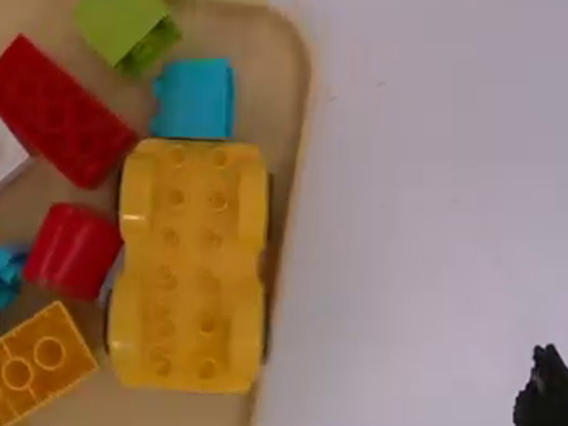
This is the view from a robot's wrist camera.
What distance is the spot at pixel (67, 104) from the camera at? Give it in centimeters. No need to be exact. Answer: 26 centimeters
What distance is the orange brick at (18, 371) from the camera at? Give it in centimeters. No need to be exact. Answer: 26 centimeters
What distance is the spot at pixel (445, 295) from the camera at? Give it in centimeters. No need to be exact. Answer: 28 centimeters
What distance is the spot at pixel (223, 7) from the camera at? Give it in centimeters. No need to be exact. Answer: 28 centimeters
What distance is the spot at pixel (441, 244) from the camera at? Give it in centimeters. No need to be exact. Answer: 28 centimeters
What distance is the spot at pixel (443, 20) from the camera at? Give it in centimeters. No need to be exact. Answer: 28 centimeters
